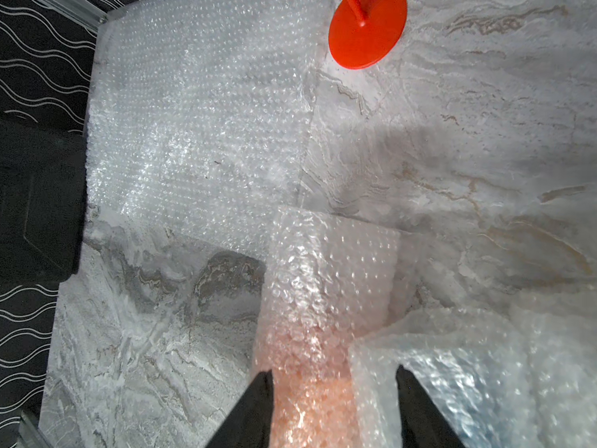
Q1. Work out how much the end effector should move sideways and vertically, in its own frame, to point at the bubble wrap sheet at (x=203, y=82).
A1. left by 170 millimeters; up by 98 millimeters

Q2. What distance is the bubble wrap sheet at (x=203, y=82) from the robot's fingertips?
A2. 368 millimeters

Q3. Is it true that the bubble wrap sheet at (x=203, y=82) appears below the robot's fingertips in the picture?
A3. no

